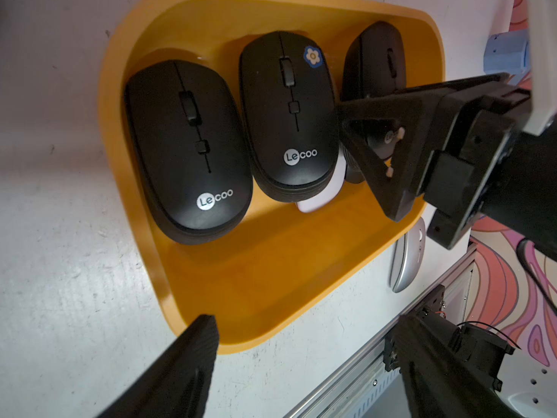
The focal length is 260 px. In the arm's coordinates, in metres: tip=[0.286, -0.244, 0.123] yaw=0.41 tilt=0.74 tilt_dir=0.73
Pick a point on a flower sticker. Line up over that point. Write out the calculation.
Flower sticker: at (312, 54)
Spot straight below the gripper: (201, 232)
Offset right in the image ≈ 0.061 m
Offset up in the image ≈ 0.105 m
Image right, in the arm's axes = (cos(yaw), sin(yaw)) = (cos(0.41), sin(0.41)) = (0.917, 0.399)
Image up, in the arm's axes = (-sin(yaw), cos(yaw)) = (-0.399, 0.917)
Move = offset right * image right + offset up * image up = 0.061 * (0.917, 0.399) + 0.105 * (-0.399, 0.917) = (0.014, 0.121) m
New position = tip + move = (0.286, -0.244) + (0.014, 0.121) = (0.300, -0.123) m
Length of the move = sqrt(0.014^2 + 0.121^2) = 0.122 m
Lined up already (within 0.02 m)? 0.122 >= 0.02, so no
